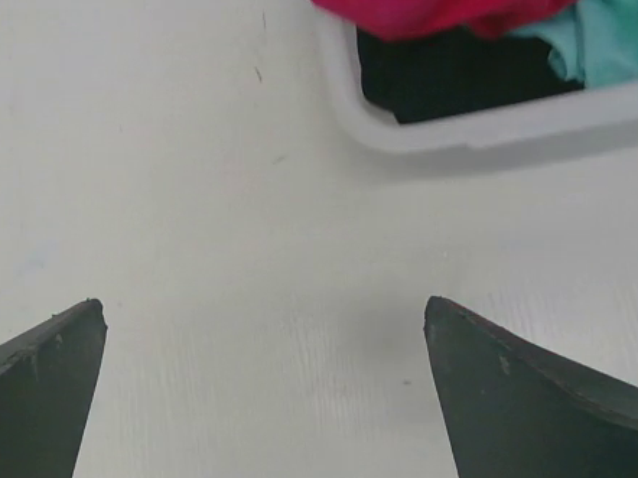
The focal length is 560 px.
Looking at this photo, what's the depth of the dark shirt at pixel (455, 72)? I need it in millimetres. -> 290 millimetres from the camera.
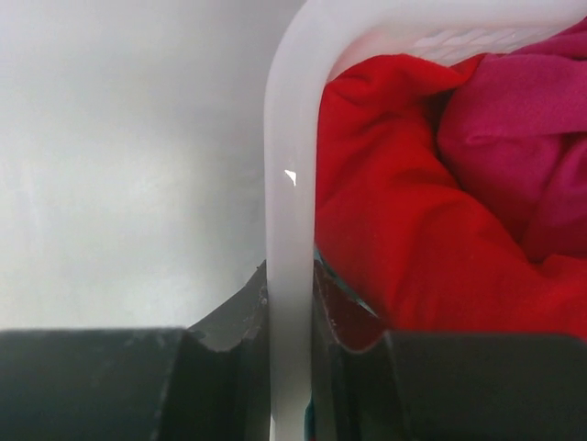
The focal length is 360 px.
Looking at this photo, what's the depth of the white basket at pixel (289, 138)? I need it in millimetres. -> 101 millimetres from the camera.
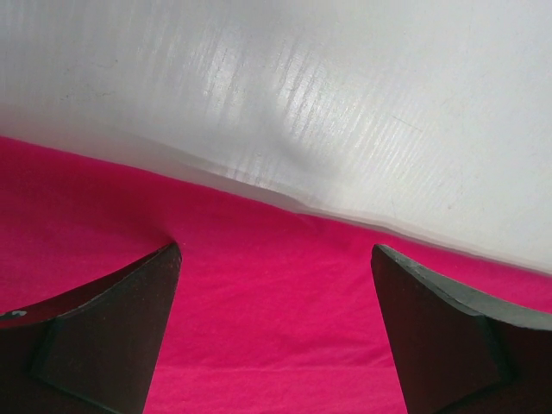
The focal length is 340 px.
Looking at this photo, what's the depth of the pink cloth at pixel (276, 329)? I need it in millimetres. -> 211 millimetres from the camera.
